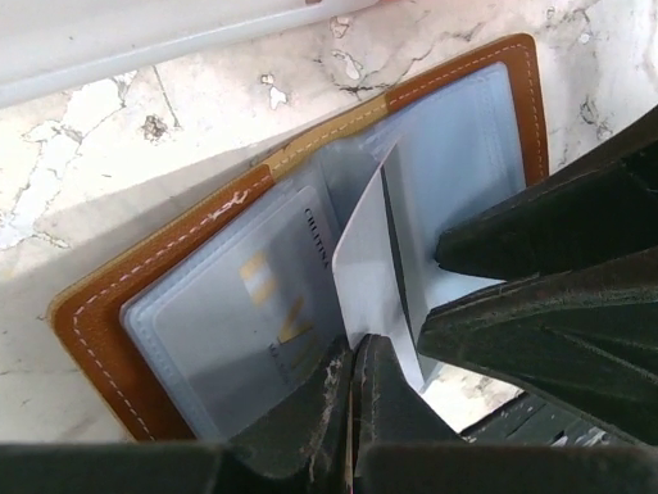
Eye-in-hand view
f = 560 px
Measure how far point (176, 194) and point (364, 325) are from each other. Give it in mm. Best guess: 56 mm.
Next: point (364, 325) or point (511, 77), which is closer to the camera? Point (364, 325) is closer to the camera.
Compute the depth of point (176, 194) in camera coordinates. Give it in mm. Depth: 135 mm.
